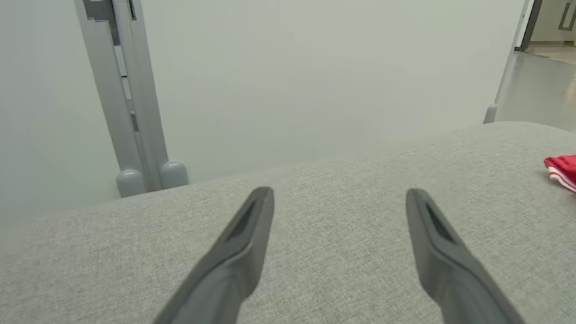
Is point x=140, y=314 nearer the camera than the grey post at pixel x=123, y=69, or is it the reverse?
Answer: point x=140, y=314
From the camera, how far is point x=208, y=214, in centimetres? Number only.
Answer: 25
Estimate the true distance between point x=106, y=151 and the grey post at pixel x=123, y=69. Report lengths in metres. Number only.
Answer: 0.13
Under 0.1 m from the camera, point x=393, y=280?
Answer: Nope.
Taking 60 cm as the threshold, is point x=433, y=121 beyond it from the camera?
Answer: Yep.
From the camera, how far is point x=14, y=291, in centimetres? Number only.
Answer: 19
